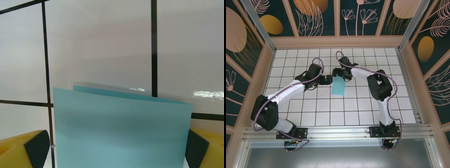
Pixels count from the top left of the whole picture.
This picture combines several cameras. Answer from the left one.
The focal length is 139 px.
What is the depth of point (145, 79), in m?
0.10
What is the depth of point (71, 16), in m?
0.12
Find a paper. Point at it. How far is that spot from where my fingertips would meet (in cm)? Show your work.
Where the fingertips would meet: at (114, 136), depth: about 9.3 cm
Paper: at (119, 133), depth: about 10.6 cm
Ahead = object depth - fingertip depth = 10.6 - 9.3 = 1.3 cm
Right of the fingertips: about 0.4 cm
Down from the fingertips: about 0.2 cm
Distance = sqrt(ahead^2 + right^2 + down^2) = sqrt(1.3^2 + 0.4^2 + 0.2^2) = 1.4 cm
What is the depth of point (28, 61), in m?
0.14
